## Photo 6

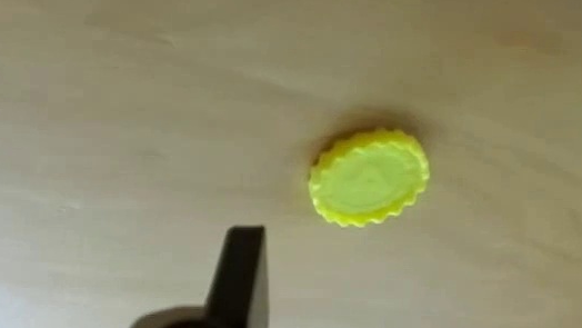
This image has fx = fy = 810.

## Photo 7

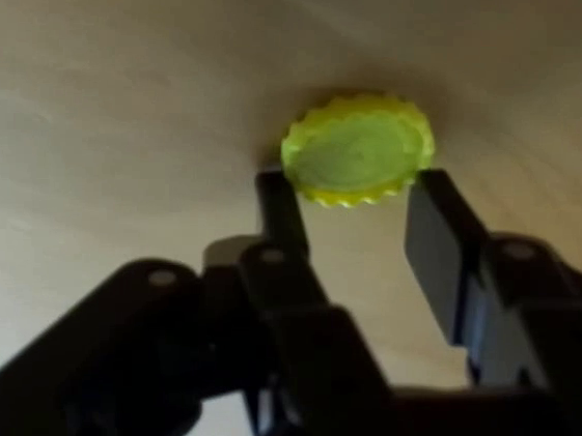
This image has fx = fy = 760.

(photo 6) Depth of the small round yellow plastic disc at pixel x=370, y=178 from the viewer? The camera is 20.9 cm from the small round yellow plastic disc at pixel x=370, y=178.
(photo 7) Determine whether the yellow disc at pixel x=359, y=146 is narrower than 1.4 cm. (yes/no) no
